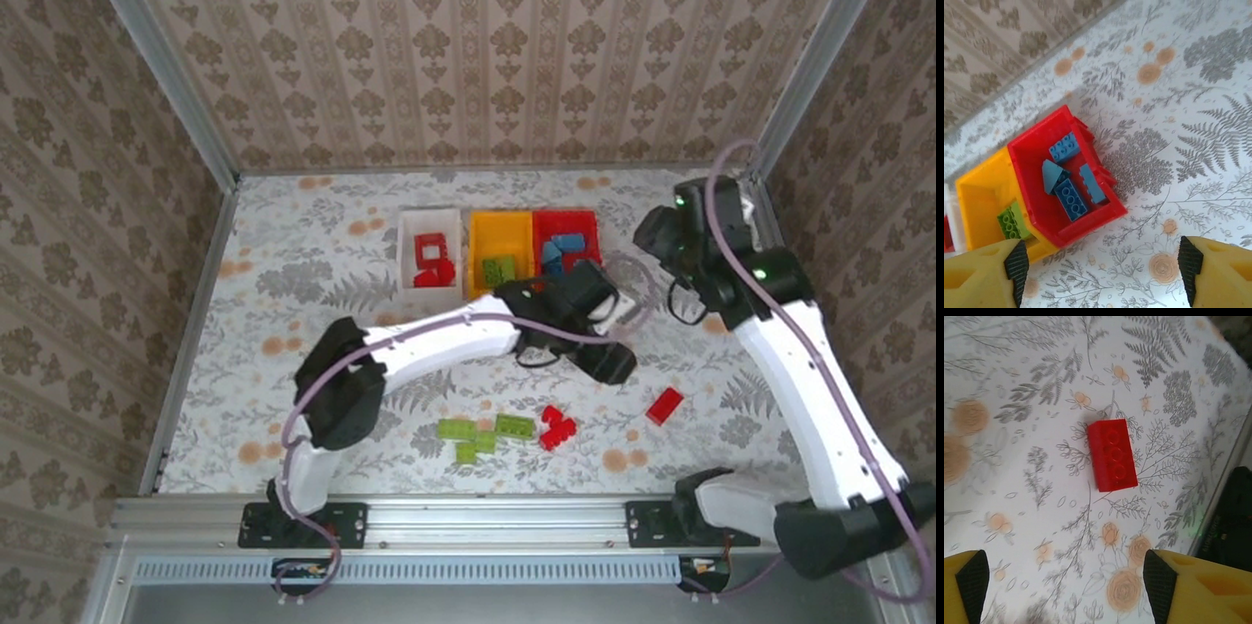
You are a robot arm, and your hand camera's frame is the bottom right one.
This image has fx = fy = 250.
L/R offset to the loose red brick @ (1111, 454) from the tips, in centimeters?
Roughly 4.2 centimeters to the right.
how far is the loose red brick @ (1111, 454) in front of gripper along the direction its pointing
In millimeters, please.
Roughly 140 millimeters.
